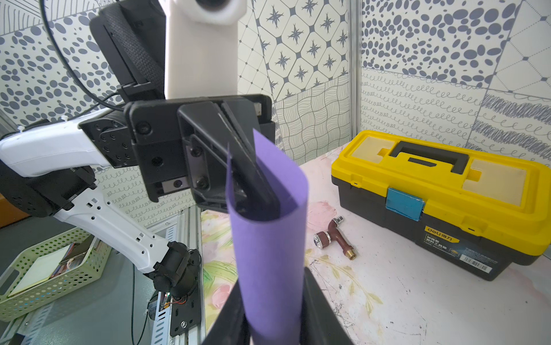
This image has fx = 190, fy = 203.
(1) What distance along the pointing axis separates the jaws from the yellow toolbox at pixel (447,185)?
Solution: 249 mm
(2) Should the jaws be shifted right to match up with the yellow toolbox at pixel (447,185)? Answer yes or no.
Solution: Yes
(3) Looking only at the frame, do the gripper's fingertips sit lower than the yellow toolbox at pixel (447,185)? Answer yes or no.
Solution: Yes
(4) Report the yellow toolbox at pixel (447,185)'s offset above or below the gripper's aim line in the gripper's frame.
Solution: Down by 98 mm
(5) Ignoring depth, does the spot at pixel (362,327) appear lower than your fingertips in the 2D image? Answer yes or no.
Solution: Yes
